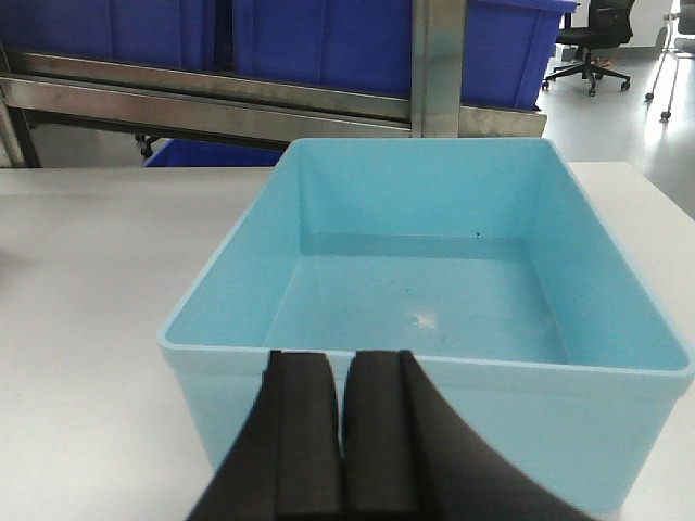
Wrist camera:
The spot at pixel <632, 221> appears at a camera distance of 559 mm.
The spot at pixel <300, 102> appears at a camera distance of 727 mm.
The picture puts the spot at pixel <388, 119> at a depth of 730 mm.
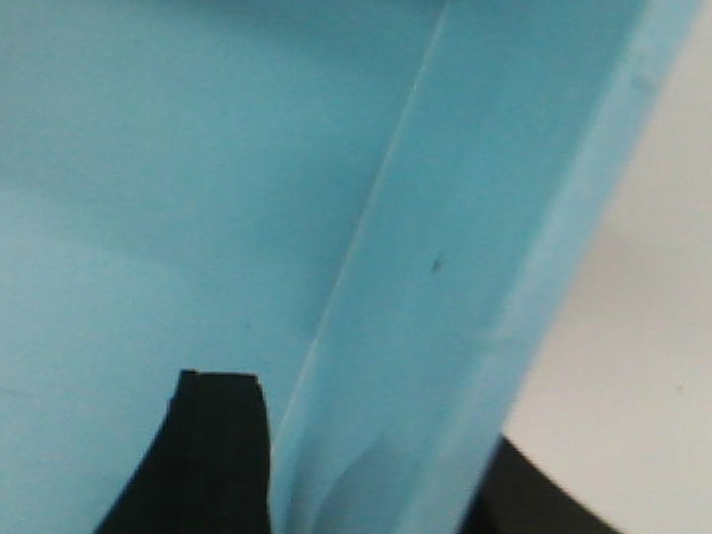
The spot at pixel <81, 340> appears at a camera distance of 184 mm.
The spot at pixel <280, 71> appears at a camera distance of 174 mm.
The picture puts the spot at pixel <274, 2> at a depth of 167 mm.
